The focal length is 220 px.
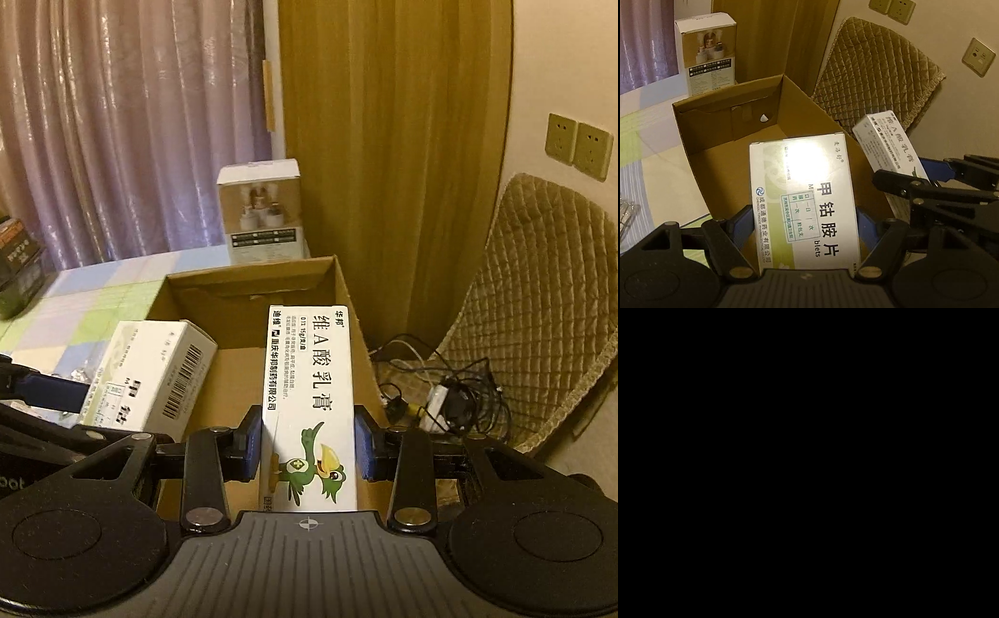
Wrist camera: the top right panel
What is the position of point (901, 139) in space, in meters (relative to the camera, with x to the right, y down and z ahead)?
(0.086, -0.014, 0.195)

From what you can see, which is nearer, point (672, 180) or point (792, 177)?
point (792, 177)

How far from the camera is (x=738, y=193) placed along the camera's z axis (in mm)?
364

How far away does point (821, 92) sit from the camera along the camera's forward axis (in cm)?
90.2

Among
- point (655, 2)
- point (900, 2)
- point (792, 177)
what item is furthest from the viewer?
point (655, 2)

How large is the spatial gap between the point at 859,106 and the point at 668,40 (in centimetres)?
125.7

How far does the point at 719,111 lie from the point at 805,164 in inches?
10.72

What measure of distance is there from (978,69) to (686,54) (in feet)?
2.52

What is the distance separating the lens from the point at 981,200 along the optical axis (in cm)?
10.8

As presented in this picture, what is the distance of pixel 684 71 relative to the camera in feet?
1.41

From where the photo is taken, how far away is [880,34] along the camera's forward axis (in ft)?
2.07

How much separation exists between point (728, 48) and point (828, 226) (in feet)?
1.59

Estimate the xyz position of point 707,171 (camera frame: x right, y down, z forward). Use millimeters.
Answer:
(-187, 33, 375)

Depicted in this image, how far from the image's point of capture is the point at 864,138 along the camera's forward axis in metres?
0.20

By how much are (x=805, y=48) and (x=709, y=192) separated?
0.71m

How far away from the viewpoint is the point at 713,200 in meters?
0.34

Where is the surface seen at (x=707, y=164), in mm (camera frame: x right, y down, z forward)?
(-193, 19, 385)

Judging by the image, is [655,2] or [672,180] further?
[655,2]

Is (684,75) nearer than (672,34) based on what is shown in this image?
Yes

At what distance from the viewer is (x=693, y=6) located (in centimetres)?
60.4

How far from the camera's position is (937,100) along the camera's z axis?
61.9 cm

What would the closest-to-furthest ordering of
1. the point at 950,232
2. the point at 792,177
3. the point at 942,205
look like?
the point at 950,232 → the point at 942,205 → the point at 792,177

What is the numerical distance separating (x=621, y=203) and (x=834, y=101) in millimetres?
791
